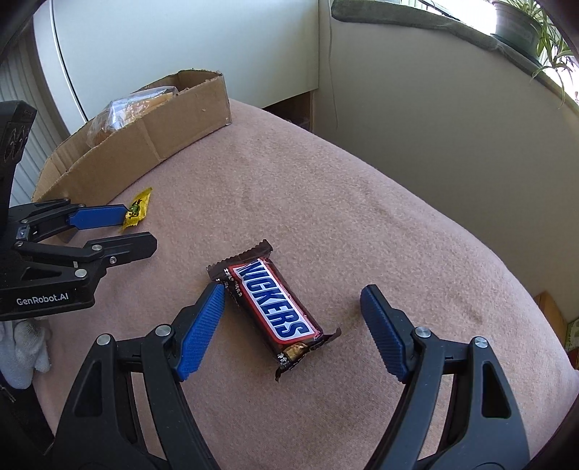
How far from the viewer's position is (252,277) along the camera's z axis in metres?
0.114

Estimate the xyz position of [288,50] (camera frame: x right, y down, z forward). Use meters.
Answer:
(-0.005, -0.472, 0.452)

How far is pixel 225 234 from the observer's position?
0.494 ft

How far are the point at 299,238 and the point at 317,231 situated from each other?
0.013m

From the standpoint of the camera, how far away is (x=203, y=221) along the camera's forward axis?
0.158 metres

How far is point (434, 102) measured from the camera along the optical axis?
36.3 centimetres

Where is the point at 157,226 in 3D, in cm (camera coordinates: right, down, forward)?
(-10.7, -0.1, 15.8)

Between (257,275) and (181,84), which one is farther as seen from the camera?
(181,84)

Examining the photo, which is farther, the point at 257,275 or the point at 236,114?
the point at 236,114

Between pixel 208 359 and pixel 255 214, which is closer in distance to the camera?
pixel 208 359

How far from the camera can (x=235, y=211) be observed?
0.530 ft

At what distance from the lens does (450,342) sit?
62 millimetres

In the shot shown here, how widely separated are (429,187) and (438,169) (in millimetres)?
61

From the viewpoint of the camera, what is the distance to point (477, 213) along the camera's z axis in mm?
417

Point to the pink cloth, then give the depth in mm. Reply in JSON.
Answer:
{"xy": [362, 217], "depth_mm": 154}

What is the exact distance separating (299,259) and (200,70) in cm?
27.8

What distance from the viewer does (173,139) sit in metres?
0.199

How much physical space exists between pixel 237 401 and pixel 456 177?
587 millimetres
